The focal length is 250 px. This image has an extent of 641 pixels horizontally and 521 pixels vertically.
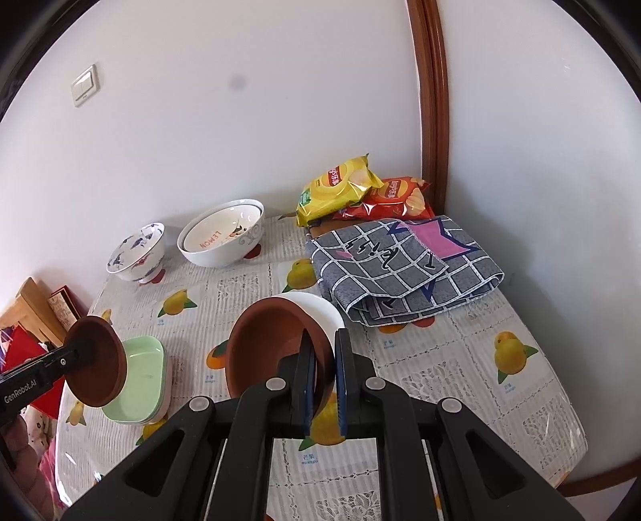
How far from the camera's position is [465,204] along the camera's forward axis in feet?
1.718

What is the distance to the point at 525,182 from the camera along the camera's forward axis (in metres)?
0.316

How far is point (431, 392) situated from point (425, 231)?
25.4 cm

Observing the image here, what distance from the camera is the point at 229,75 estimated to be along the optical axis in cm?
36.6

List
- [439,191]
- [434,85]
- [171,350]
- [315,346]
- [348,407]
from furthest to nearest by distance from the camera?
[439,191] > [434,85] > [171,350] > [315,346] > [348,407]

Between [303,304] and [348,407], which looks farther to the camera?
[303,304]

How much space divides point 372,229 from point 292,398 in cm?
35.6

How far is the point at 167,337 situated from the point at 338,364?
0.384 meters

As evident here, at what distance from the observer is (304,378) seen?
0.263ft

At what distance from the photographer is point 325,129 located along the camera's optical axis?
0.495 metres

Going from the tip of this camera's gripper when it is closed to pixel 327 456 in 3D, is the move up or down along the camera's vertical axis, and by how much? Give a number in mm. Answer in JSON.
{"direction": "down", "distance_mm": 155}

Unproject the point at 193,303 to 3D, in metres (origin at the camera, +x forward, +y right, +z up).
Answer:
(0.396, -0.237, -0.053)

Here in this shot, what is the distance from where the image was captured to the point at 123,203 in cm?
46.7

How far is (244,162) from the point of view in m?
0.504

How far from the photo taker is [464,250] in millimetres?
347

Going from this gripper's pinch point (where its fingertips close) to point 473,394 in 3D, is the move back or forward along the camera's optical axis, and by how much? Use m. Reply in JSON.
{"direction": "forward", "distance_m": 0.096}

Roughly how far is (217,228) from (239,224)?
0.055 m

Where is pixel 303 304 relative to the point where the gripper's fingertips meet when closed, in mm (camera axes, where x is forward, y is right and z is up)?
(172, -29, -1)

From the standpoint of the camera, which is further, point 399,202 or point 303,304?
point 399,202

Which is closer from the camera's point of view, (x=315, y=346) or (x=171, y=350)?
(x=315, y=346)

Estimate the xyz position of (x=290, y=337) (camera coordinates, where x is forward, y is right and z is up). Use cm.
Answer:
(13.1, -1.9, -3.5)

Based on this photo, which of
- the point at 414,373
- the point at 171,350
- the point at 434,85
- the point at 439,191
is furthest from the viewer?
the point at 439,191

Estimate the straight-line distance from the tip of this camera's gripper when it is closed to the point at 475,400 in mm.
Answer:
223

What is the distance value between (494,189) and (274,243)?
481 mm

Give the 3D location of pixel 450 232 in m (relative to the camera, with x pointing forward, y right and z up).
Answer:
(0.375, 0.210, 0.069)

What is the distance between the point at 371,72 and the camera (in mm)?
417

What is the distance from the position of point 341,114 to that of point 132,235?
0.603 m
